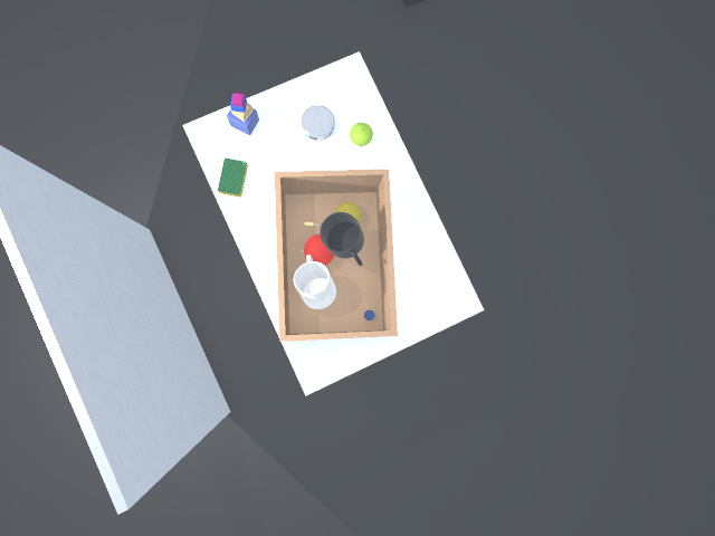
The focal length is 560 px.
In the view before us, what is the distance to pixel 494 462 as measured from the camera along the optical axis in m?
2.190

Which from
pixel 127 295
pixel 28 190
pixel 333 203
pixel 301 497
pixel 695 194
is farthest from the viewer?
pixel 695 194

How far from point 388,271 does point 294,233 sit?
293mm

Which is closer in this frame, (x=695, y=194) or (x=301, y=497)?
(x=301, y=497)

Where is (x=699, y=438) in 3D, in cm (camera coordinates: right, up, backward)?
(138.0, -68.7, -225.4)

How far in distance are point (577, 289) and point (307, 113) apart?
142.3 cm

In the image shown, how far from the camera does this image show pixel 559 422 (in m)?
2.223

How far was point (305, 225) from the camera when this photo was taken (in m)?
1.417

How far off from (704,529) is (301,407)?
1.671 meters

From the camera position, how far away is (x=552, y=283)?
2.280 metres

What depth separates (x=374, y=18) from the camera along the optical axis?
2347mm

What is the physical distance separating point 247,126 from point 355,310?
1.736 ft

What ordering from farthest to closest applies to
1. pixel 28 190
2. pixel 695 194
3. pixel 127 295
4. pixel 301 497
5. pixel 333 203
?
pixel 695 194 → pixel 301 497 → pixel 127 295 → pixel 333 203 → pixel 28 190

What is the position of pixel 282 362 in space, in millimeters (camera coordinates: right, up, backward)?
(-293, -367, -2175)

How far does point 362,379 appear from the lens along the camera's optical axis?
86.19 inches

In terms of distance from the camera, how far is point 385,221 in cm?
126.8

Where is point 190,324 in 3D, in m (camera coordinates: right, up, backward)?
(-0.641, -0.216, -2.145)

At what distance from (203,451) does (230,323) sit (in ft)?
1.618

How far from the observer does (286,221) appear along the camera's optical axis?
4.657 ft

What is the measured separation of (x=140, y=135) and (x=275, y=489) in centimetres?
148.2

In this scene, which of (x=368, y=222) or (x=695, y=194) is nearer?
(x=368, y=222)

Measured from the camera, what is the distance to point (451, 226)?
2.276 metres

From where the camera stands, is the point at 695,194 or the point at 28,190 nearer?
the point at 28,190
